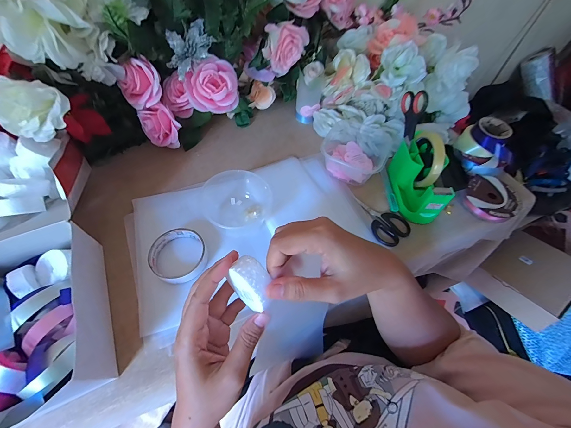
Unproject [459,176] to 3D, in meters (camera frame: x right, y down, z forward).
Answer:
(0.336, -0.073, 0.491)

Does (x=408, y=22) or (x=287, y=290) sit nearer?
(x=287, y=290)

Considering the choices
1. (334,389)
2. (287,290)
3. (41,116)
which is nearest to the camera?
(287,290)

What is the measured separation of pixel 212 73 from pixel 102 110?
0.223m

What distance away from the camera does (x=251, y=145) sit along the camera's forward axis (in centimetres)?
53.7

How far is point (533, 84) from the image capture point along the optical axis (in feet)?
3.501

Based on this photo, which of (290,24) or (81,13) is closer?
(81,13)

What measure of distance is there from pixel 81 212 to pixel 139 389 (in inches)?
11.64

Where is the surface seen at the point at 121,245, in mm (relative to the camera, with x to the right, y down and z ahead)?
(-266, 51, 411)

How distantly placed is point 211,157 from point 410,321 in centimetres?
44.4

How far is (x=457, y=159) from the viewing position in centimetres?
49.5

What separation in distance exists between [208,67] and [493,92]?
80.7 centimetres

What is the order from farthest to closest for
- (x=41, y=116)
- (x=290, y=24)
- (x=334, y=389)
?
(x=290, y=24) > (x=41, y=116) > (x=334, y=389)

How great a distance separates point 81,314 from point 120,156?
34.2 cm

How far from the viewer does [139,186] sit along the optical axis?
483mm

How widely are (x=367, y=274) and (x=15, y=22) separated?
497mm

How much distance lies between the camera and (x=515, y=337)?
31.66 inches

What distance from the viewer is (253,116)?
1.948 ft

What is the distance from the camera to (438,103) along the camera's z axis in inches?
21.72

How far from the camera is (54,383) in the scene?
264 millimetres

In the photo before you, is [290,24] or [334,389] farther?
[290,24]

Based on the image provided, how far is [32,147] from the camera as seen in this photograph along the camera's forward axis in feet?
1.205

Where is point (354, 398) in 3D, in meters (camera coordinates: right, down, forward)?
(0.078, 0.210, 0.290)
